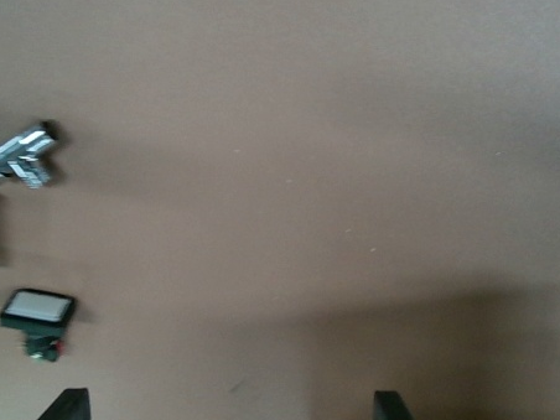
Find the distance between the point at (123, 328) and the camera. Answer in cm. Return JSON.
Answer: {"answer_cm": 39.4}
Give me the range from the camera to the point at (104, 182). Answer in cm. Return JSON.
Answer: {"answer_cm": 34.4}
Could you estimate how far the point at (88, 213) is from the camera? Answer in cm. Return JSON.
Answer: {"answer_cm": 35.3}
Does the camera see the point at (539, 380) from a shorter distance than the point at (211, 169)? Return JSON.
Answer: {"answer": false}
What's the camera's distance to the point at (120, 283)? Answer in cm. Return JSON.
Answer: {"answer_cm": 37.7}
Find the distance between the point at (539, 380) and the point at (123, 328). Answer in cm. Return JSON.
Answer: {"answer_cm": 36.7}
